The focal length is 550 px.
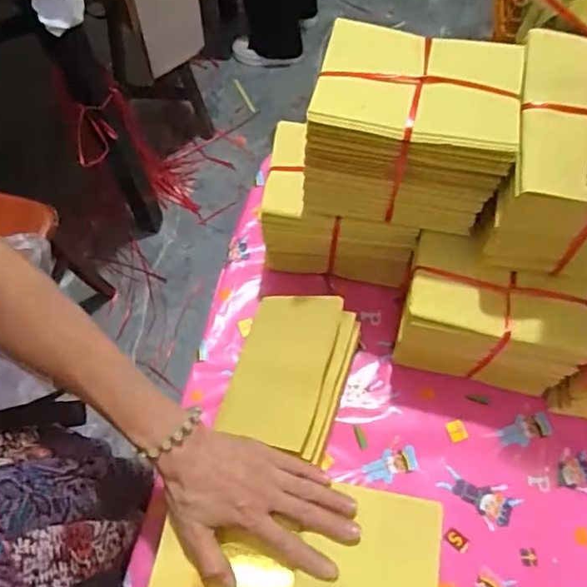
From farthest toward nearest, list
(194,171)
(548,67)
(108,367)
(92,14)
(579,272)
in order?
(194,171) → (92,14) → (579,272) → (548,67) → (108,367)

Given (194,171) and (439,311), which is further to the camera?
(194,171)

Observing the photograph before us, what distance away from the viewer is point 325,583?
459mm

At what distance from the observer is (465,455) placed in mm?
590

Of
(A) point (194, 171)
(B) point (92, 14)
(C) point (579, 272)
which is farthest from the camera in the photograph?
(A) point (194, 171)

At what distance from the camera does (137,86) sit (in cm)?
162.1

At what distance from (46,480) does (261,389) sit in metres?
0.227

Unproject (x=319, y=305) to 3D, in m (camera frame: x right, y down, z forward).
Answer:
(0.027, 0.012, 0.576)

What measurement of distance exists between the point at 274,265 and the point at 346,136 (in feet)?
0.791

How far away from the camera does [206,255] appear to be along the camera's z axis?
151.4 centimetres

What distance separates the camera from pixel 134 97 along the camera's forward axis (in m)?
1.646

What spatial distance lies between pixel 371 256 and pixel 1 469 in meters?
0.407

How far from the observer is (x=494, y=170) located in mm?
443

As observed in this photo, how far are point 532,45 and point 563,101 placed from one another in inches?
2.38

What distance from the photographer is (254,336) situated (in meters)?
0.616

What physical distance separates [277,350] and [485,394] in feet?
0.765

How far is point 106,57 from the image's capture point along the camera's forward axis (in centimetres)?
141.4

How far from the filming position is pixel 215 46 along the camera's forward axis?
194.8cm

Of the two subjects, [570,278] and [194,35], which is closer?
[570,278]

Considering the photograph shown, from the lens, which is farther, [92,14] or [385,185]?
[92,14]

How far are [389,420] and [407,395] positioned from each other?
0.035 meters

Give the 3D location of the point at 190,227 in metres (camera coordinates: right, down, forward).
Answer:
(-0.295, -0.187, 1.563)

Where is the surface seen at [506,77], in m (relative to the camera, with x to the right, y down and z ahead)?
(0.175, -0.177, 0.459)
